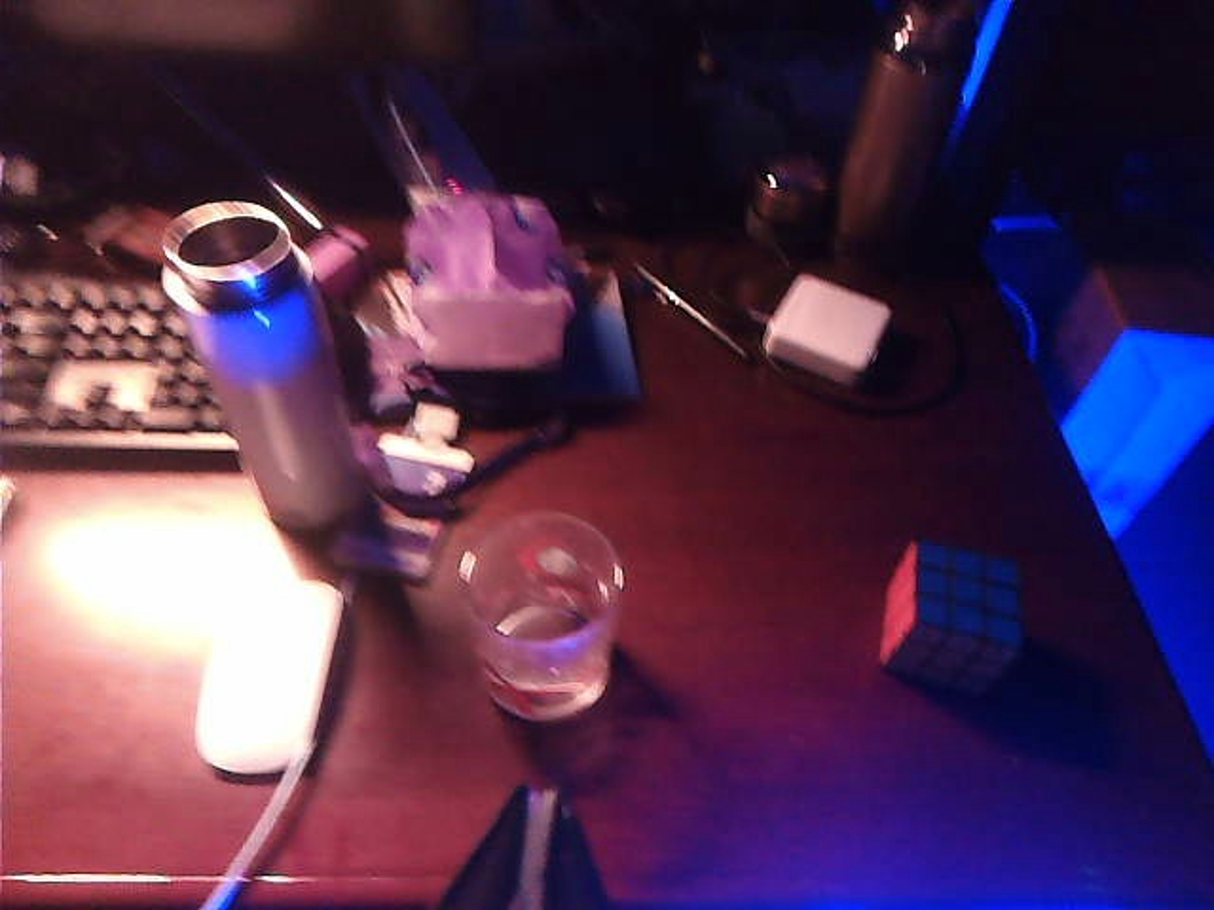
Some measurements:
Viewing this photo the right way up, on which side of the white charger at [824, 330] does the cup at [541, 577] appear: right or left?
left
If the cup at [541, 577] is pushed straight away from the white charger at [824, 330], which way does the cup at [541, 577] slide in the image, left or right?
left
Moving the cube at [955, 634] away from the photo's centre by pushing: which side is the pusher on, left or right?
left
